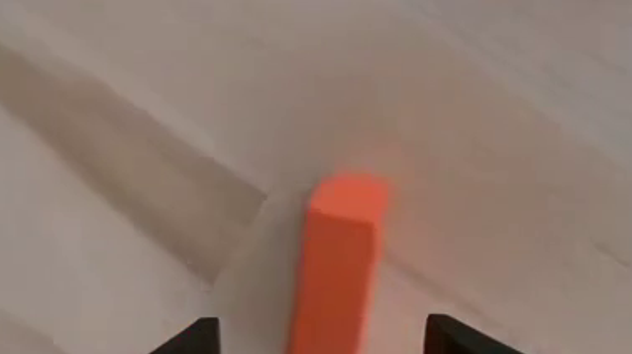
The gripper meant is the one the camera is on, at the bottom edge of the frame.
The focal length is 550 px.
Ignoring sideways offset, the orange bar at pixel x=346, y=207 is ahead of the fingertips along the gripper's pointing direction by 0.7 centimeters.
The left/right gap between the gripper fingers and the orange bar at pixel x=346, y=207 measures 0.3 centimeters right.
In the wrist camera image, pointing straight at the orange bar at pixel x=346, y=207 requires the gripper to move up.
